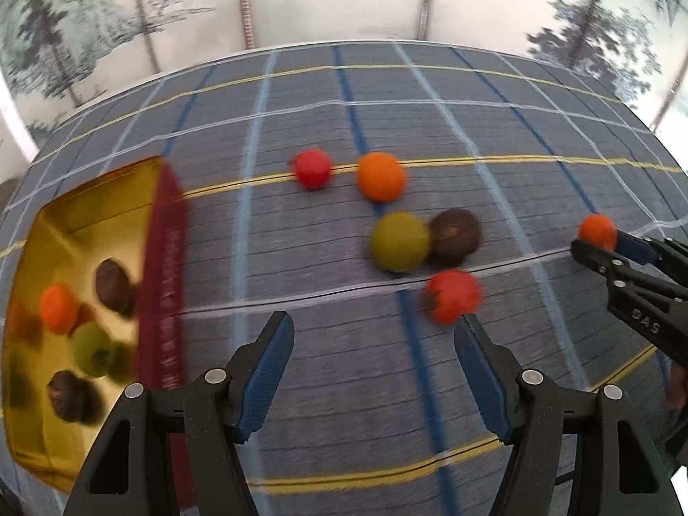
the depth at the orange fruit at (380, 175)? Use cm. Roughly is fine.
21 centimeters
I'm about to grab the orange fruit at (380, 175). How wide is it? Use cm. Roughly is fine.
4 centimeters
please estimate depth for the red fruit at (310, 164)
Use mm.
212 millimeters
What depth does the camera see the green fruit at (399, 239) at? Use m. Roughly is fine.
0.17 meters
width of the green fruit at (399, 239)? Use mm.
35 millimeters
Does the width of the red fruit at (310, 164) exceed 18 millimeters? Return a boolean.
True
